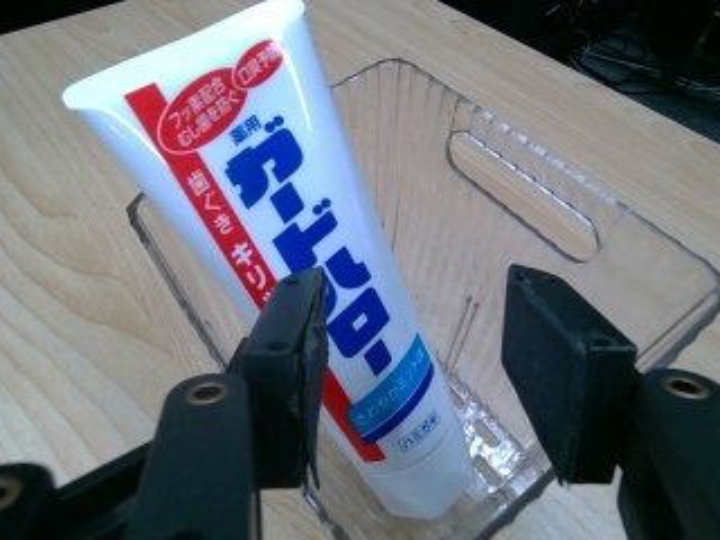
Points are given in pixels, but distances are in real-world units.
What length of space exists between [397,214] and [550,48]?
60.12 inches

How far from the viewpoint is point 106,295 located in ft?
0.760

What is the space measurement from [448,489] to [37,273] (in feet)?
0.697

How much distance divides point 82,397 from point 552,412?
0.192 meters

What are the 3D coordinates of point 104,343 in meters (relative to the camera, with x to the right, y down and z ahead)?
(-0.111, 0.032, 0.217)

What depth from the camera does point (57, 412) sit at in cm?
19.8

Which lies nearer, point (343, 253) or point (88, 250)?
point (343, 253)

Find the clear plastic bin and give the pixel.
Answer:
[579, 214]

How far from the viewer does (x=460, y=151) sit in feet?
0.465

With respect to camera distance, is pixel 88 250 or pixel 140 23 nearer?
pixel 88 250

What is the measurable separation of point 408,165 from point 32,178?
0.232 meters

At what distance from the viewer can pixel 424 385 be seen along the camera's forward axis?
14.9 cm

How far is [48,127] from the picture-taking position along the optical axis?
0.305m

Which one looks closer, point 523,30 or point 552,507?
point 552,507

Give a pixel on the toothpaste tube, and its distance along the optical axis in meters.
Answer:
(273, 214), 0.118 meters

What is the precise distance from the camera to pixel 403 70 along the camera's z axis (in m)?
0.143

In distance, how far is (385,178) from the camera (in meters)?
0.170

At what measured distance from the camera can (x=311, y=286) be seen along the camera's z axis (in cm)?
9.2

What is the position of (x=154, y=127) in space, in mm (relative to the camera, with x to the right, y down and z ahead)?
(-45, -31, 107)
